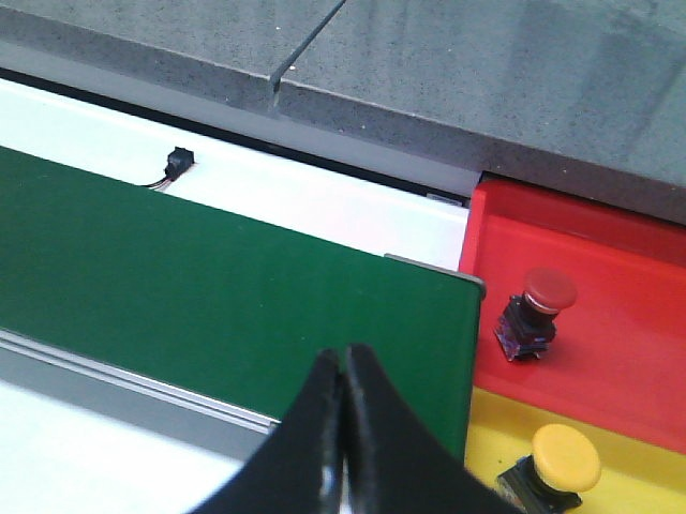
For the yellow cap, the width is 4 cm.
Of the two, the yellow cap and the red tray located at (611, 372), the farther is the red tray.
Looking through the camera, the yellow tray located at (644, 475) is about 37 cm away.
